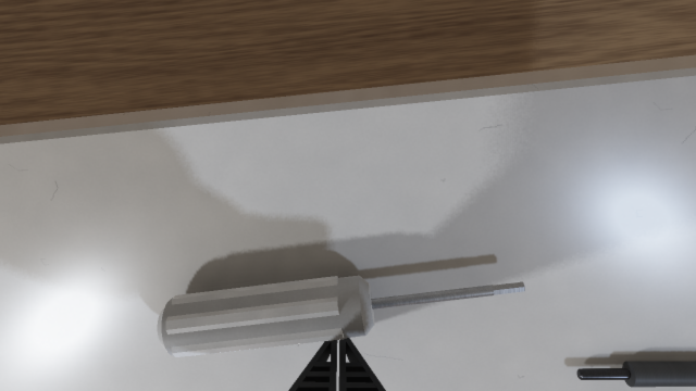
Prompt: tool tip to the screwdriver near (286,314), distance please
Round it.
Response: Approximately 3 centimeters.

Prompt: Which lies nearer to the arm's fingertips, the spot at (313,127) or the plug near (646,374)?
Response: The spot at (313,127).

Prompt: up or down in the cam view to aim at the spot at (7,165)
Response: That's a move up.

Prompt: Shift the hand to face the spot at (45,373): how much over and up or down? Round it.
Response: About 12 centimeters to the left and 2 centimeters down.

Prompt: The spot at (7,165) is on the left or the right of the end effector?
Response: Pretty sure it's left.

